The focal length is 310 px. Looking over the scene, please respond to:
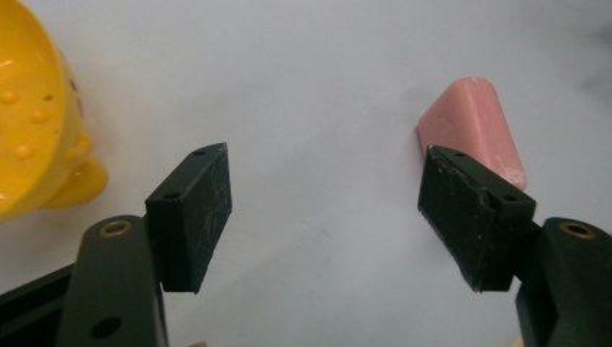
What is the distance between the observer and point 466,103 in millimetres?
183

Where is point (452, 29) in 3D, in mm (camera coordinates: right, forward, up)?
(136, 290, 134)

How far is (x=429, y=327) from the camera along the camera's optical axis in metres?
0.18

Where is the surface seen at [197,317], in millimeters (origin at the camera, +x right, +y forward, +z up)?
(-56, 159, -73)

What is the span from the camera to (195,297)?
16.3 cm

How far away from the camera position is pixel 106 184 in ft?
0.59

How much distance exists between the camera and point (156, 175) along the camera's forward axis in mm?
187

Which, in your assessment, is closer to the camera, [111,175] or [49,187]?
[49,187]

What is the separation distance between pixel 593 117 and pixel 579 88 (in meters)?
0.03

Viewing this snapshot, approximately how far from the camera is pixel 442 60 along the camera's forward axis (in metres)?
0.27

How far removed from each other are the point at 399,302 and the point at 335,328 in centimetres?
4.0

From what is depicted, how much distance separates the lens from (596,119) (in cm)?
27.3

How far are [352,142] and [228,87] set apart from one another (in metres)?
0.10

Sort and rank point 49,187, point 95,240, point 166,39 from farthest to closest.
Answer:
point 166,39 > point 49,187 > point 95,240

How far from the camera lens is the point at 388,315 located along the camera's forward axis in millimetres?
175

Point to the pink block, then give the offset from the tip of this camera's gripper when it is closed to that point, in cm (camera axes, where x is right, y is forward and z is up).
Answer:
(469, 123), offset (8.8, 7.0, 2.4)

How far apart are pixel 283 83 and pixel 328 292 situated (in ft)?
0.48

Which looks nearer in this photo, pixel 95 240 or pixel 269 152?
pixel 95 240
